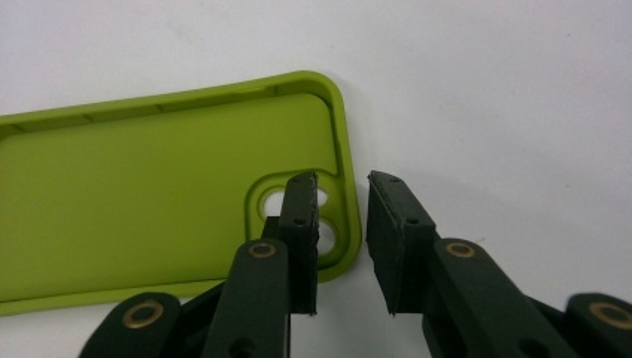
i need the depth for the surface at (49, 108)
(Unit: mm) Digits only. 146
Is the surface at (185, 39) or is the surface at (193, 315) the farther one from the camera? surface at (185, 39)
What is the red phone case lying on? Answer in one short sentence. The phone case is green, not red, and it is lying on a plain white surface.
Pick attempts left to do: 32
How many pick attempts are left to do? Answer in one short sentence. There are 32 pick attempts left to do.
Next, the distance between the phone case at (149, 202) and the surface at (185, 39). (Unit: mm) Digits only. 77
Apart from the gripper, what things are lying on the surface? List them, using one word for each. Case
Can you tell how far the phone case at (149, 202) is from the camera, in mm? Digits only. 128
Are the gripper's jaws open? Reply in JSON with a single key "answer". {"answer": "yes"}
